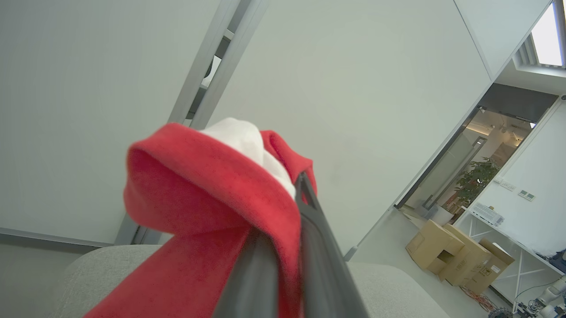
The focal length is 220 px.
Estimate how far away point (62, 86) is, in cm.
42.9
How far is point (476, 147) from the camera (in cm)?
374.7
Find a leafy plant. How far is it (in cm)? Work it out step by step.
Pixel: (480, 176)
Endpoints: (458, 197), (490, 160)
Size in the image = sqrt((490 - 458)**2 + (197 - 160)**2) = 49 px
True size ~ 81.0 cm
Depth = focal length * true size / size in the image = 220 * 81.0 / 49 = 363.7 cm
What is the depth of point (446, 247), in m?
1.978
